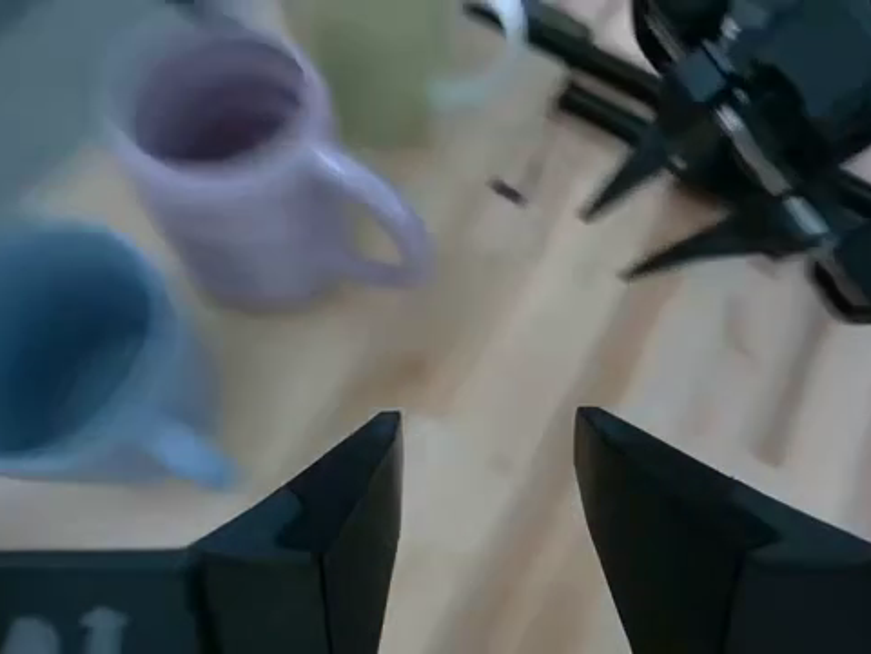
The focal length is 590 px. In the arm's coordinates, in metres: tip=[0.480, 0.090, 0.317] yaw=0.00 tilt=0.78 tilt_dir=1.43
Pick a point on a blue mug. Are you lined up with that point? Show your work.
Blue mug: pixel (28, 355)
Where the gripper would land if lowered vertically: (385, 551)
Offset right in the image ~ -0.201 m
Offset up in the image ~ 0.089 m
Image right, in the arm's axes = (cos(yaw), sin(yaw)) = (cos(0.00), sin(0.00)) = (1.000, 0.000)
Image up, in the arm's axes = (-sin(yaw), cos(yaw)) = (0.000, 1.000)
Move = offset right * image right + offset up * image up = -0.201 * (1.000, 0.000) + 0.089 * (0.000, 1.000) = (-0.201, 0.089) m
Target = tip + move = (0.480, 0.090) + (-0.201, 0.089) = (0.279, 0.179) m
Distance to move = sqrt((-0.201)**2 + 0.089**2) = 0.220 m
Lined up (within 0.02 m)? 0.220 >= 0.02, so no
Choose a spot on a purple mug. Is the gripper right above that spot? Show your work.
Purple mug: pixel (238, 173)
Where the gripper would land if lowered vertically: (385, 551)
Offset right in the image ~ -0.069 m
Offset up in the image ~ 0.104 m
Image right, in the arm's axes = (cos(yaw), sin(yaw)) = (cos(0.00), sin(0.00)) = (1.000, 0.000)
Image up, in the arm's axes = (-sin(yaw), cos(yaw)) = (0.000, 1.000)
Move = offset right * image right + offset up * image up = -0.069 * (1.000, 0.000) + 0.104 * (0.000, 1.000) = (-0.069, 0.104) m
Target = tip + move = (0.480, 0.090) + (-0.069, 0.104) = (0.411, 0.194) m
Distance to move = sqrt((-0.069)**2 + 0.104**2) = 0.125 m
Lined up (within 0.02 m)? 0.125 >= 0.02, so no
